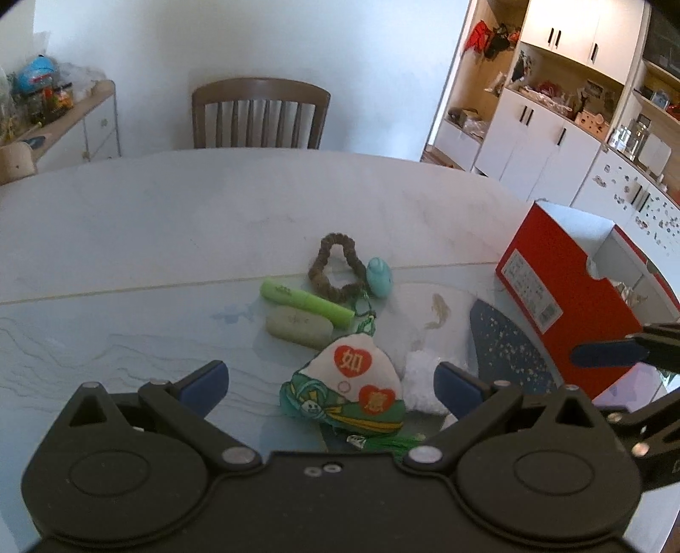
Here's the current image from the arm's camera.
| more remote of the table located at <170, 221> and the point at <402, 333> | the table located at <170, 221> |
| farther item, the teal charm located at <379, 277> vs the pale stone located at <297, 326> | the teal charm |
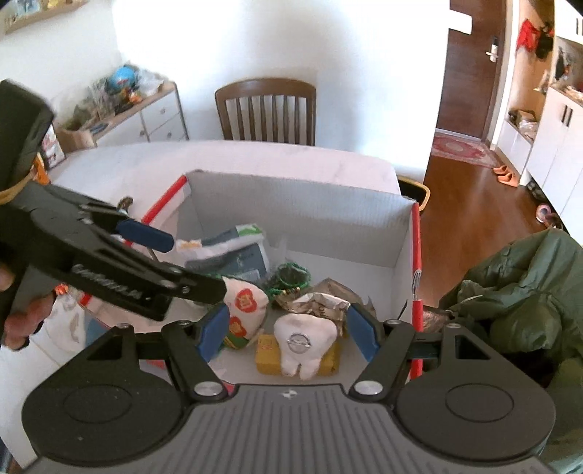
| more remote of the yellow packet located at <267, 356> and the point at <303, 124> | the point at <303, 124> |
| farther item, the point at <470, 107> vs the point at <325, 354> | the point at <470, 107> |
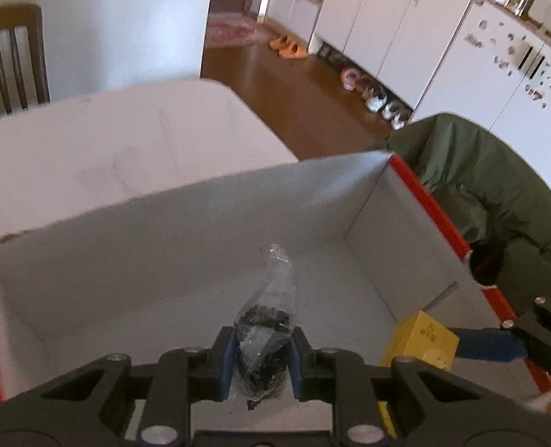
| more remote of the table located at <84, 145> and the small plastic bag located at <269, 323> | the table |
| farther item, the open box located at <187, 220> vs the point at <296, 3> | the point at <296, 3> |
